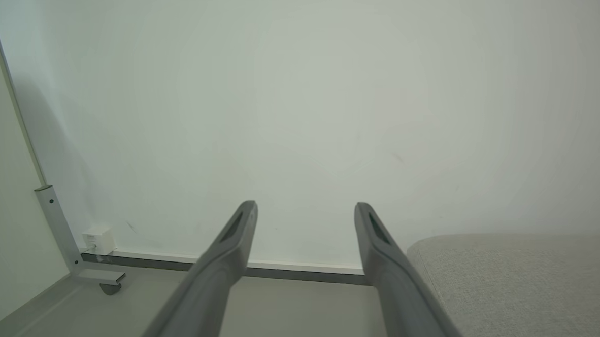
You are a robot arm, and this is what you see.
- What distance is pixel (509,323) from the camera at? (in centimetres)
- about 25.0 cm
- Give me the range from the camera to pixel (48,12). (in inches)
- about 28.3 in
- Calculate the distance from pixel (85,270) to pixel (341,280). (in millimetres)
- about 855 mm
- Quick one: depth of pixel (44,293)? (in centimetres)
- about 70.3 cm
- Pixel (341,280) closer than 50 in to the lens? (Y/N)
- Y
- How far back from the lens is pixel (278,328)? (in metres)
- about 0.645 m
